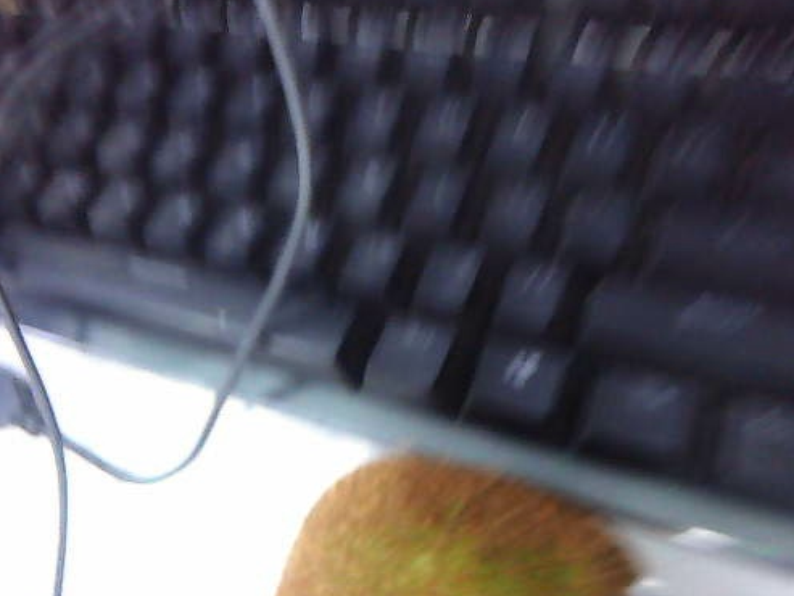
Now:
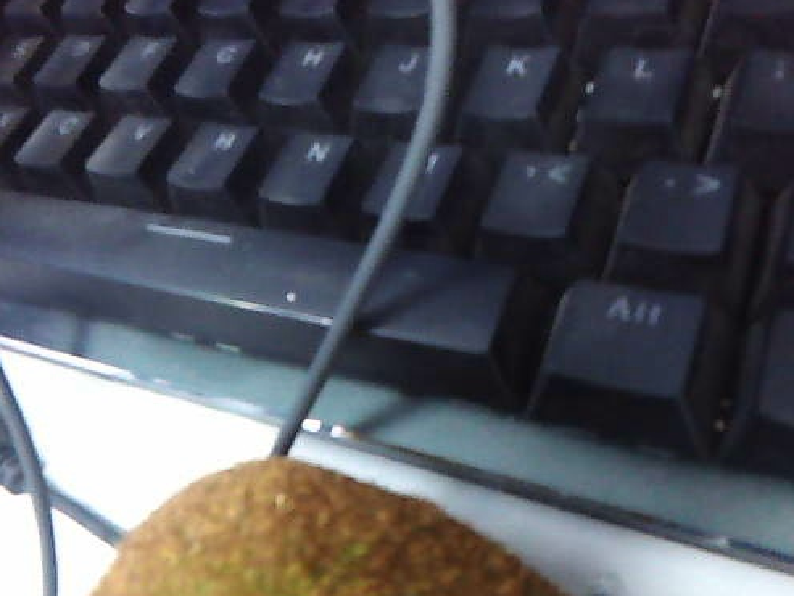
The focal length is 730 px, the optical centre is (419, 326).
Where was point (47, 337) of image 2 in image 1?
[59, 327]
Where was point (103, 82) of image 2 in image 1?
[99, 152]
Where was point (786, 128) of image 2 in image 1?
[512, 231]
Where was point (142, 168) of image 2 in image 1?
[125, 217]
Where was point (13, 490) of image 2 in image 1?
[34, 433]
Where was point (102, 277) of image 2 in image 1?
[100, 295]
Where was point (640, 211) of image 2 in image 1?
[428, 276]
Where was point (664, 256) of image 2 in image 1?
[438, 305]
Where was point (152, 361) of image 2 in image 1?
[132, 349]
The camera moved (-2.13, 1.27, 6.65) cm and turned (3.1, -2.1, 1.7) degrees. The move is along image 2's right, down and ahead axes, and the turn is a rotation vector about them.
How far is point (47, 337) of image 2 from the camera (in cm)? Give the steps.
Match in image 1: (59, 327)
Lens distortion: small
Corrected for the turn = (59, 327) rotated by (-3.1, 2.1, -1.7) degrees = (92, 376)
Disparity in x = 92 - 47 = 45 px
Pixels from centre = 92 - 419 = -327 px
Depth = (focal length × move right - pixels from centre × move ahead) / disparity = (730 × (-2.13) - (-327) × 6.65) / 45 = (-1554.9 - (-2174.55)) / 45 = 619.65 / 45 = 13.8 cm
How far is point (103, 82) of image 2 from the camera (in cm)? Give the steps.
Match in image 1: (99, 152)
Lens distortion: small
Corrected for the turn = (99, 152) rotated by (-3.1, 2.1, -1.7) degrees = (129, 204)
Disparity in y = 204 - 82 = 122 px
Pixels from centre = 204 - 326 = -122 px
Depth = (focal length × move down - pixels from centre × move ahead) / disparity = (730 × 1.27 - (-122) × 6.65) / 122 = (927.1 - (-811.3)) / 122 = 1738.4 / 122 = 14.2 cm
